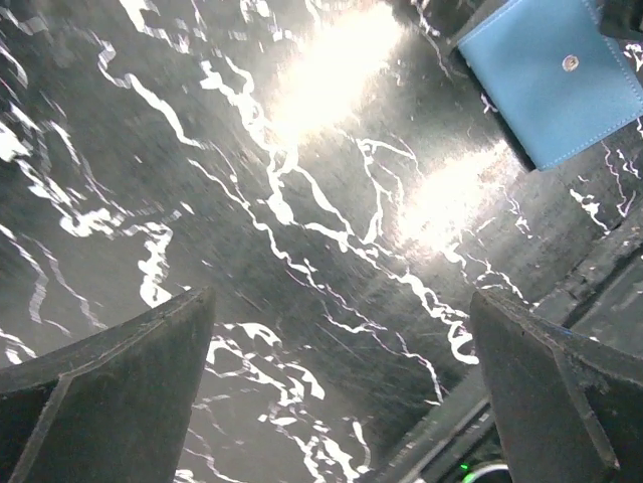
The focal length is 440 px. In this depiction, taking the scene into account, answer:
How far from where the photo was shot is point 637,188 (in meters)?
0.303

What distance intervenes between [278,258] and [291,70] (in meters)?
0.127

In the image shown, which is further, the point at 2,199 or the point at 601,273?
the point at 601,273

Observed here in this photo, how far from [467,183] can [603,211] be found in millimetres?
105

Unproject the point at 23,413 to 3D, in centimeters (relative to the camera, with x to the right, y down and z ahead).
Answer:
(-4.3, 2.5, 6.5)

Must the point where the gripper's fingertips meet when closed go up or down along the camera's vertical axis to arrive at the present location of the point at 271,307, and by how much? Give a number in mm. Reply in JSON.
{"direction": "down", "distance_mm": 28}

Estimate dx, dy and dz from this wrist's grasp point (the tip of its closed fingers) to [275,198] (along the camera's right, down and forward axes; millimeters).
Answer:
(-37, -48, 153)

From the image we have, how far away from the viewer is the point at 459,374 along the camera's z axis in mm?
319

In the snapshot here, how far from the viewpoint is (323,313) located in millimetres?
312

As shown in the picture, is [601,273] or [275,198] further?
[601,273]

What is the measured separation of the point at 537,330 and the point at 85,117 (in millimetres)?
301

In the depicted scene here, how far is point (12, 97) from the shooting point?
0.292 meters

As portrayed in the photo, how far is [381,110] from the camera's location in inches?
11.63

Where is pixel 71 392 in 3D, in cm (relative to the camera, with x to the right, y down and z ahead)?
(-4.2, 2.6, 7.5)

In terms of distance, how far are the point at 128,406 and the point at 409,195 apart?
0.242 meters

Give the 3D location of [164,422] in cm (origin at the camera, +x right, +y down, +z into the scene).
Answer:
(-4.0, 4.6, 11.2)

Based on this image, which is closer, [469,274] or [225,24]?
[225,24]

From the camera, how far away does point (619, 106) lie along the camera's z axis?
0.258 m

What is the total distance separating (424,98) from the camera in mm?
295

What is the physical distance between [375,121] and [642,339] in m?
0.267

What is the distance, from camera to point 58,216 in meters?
0.302

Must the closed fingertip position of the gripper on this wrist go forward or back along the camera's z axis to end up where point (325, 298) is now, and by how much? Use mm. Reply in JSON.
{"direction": "forward", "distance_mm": 162}

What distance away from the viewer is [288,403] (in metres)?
0.320

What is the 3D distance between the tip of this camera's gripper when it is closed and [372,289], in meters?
0.165

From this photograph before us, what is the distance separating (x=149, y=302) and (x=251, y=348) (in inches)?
3.09
